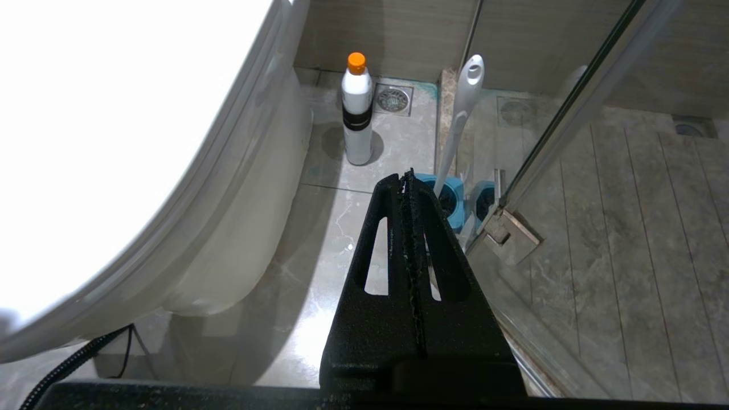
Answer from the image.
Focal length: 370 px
The 3D distance between the metal hinge at (510, 236) and the cleaner at (356, 114) comes to 37 centimeters.
Out of the cleaner at (356, 114) and the metal hinge at (510, 236), the one further from the camera is the cleaner.
The z-distance from the camera to the surface at (146, 181) is 32 centimeters.
The camera is separated from the brush handle at (461, 114) by 42 centimeters.
Of the surface at (142, 304) and the surface at (688, 102), the one in front from the camera's view is the surface at (688, 102).
A string stretched from the surface at (542, 200) to the brush handle at (461, 114) would measure 13 centimeters.
